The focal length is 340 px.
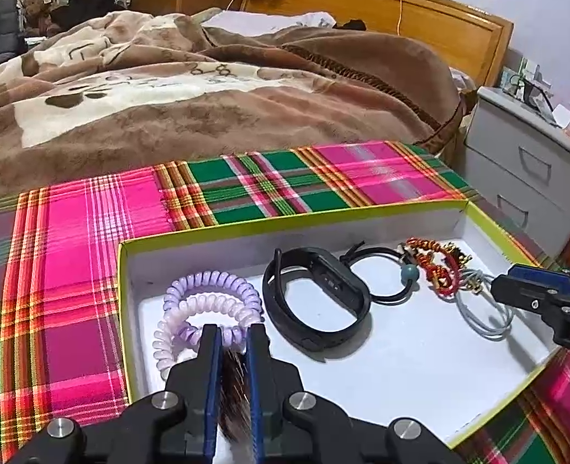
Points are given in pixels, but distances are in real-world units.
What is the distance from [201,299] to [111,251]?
3.35 inches

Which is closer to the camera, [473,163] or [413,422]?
[413,422]

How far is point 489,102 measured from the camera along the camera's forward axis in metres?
0.715

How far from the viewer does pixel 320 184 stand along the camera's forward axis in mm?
309

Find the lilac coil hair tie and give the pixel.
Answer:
(205,301)

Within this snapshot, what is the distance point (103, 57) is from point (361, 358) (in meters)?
0.978

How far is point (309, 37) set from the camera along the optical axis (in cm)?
89.5

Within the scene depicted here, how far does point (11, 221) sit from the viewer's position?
204mm

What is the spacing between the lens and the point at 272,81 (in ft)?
2.612

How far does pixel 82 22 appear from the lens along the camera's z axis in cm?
152.2

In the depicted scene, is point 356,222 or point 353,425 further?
point 356,222

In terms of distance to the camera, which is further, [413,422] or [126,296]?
[126,296]

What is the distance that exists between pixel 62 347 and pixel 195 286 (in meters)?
0.083

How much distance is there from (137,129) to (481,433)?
0.545 meters

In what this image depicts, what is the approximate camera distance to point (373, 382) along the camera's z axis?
0.162 metres

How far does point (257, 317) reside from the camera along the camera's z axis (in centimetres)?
16.6

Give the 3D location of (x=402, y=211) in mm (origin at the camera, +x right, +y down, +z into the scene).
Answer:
(89, -16, 246)

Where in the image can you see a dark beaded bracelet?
[233, 390]

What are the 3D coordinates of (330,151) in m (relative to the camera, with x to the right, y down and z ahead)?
(0.052, -0.089, 0.370)
